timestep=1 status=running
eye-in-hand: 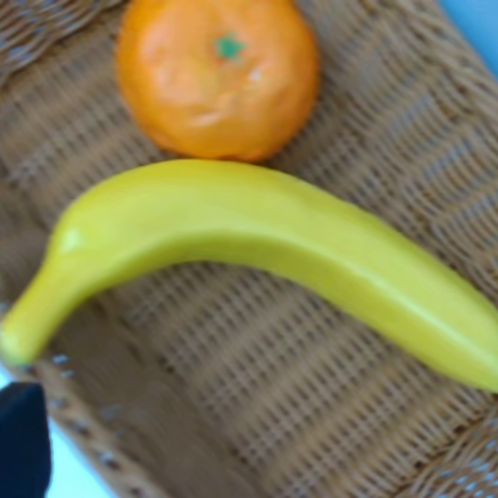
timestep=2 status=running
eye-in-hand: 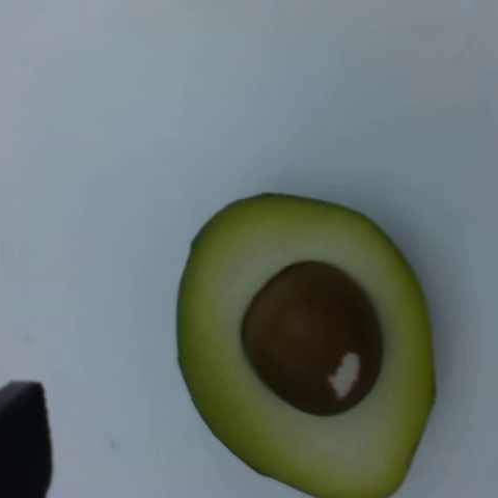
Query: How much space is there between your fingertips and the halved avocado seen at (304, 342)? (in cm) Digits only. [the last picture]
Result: 3.6
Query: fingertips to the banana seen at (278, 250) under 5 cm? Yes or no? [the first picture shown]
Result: no
